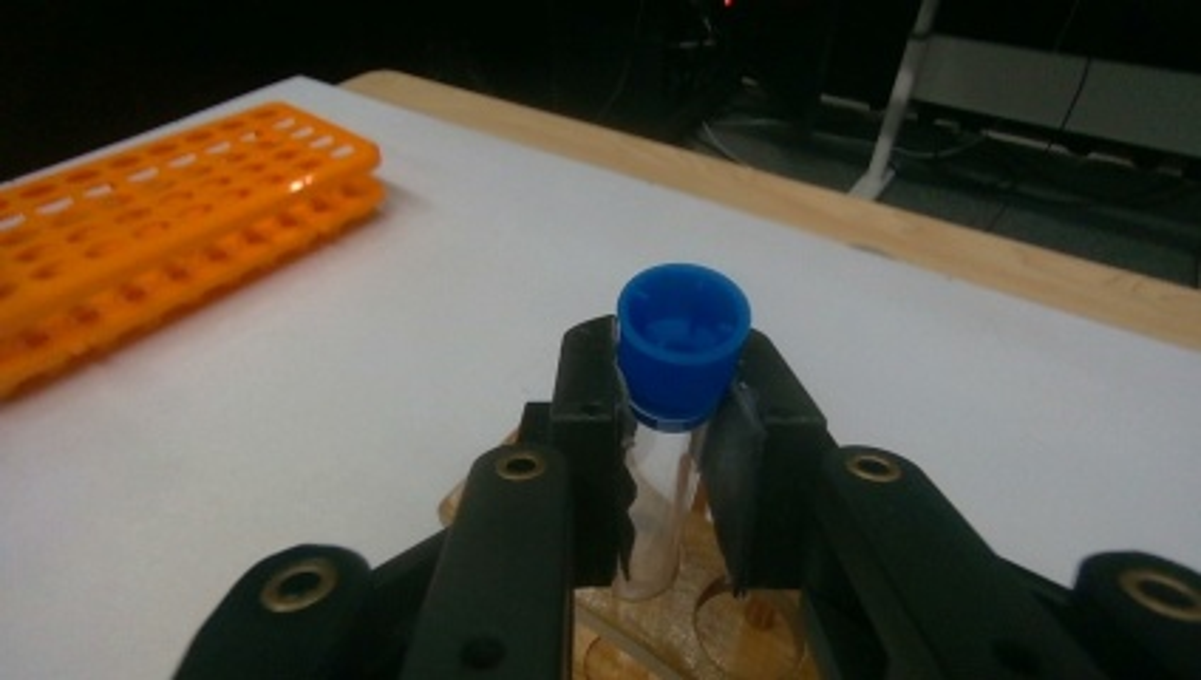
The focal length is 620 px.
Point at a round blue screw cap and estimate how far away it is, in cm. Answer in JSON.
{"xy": [681, 304], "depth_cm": 8.3}
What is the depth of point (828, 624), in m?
0.067
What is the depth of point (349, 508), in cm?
24.8
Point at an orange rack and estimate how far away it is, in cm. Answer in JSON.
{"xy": [140, 230], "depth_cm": 31.6}
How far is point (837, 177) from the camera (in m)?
1.740
